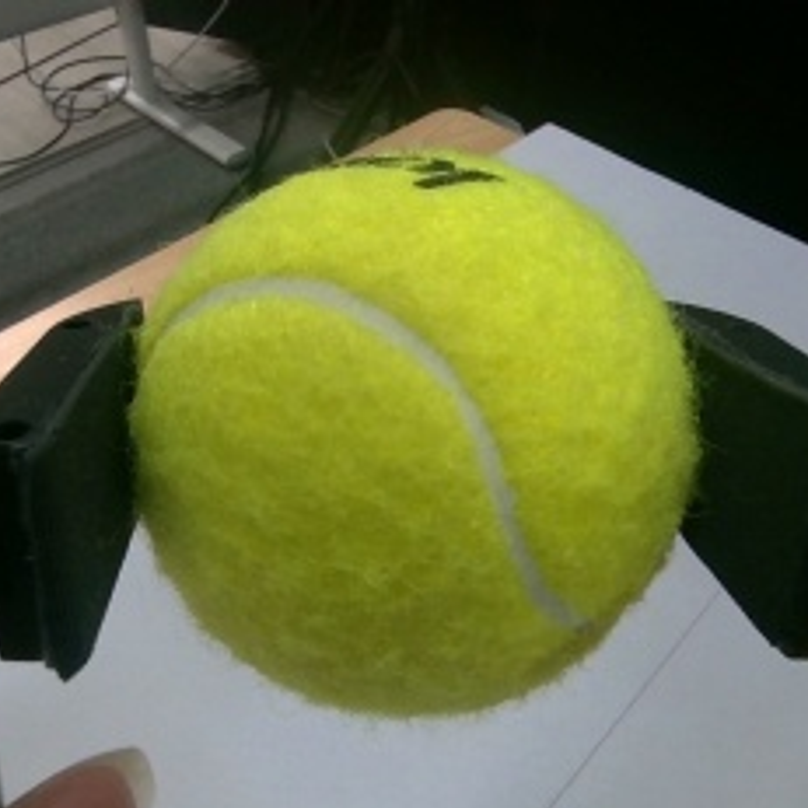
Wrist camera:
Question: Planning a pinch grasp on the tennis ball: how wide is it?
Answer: 6.8 cm

